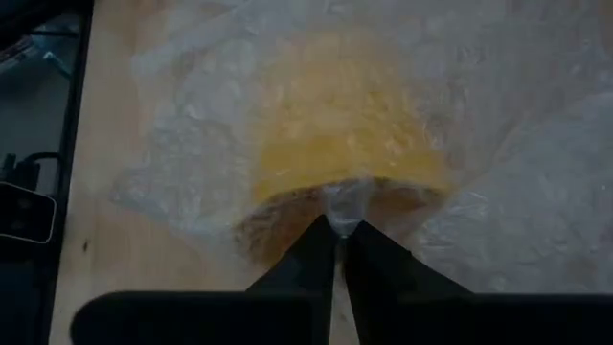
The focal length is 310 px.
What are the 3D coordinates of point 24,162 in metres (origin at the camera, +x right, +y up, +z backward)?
(-0.243, 0.010, -0.264)

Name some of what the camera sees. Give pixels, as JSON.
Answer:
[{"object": "mug", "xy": [350, 125]}]

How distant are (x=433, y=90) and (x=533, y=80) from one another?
0.054 m

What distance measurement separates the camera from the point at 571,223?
13.7cm

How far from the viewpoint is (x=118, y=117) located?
1.006 ft

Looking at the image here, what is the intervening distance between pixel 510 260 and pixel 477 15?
17.1cm

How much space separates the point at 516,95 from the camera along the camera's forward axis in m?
0.178

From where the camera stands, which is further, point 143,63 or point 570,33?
point 143,63

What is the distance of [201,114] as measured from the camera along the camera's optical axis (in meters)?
0.263

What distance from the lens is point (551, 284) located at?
0.432 ft

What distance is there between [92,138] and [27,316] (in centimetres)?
16.2

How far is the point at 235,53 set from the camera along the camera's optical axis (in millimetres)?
290

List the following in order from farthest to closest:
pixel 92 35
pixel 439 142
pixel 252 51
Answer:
1. pixel 92 35
2. pixel 252 51
3. pixel 439 142

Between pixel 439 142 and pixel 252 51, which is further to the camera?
pixel 252 51

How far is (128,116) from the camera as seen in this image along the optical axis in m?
0.301

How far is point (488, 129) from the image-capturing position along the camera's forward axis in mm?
175

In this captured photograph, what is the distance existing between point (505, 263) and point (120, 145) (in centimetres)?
30.6

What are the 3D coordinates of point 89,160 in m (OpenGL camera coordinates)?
(-0.203, 0.012, -0.287)
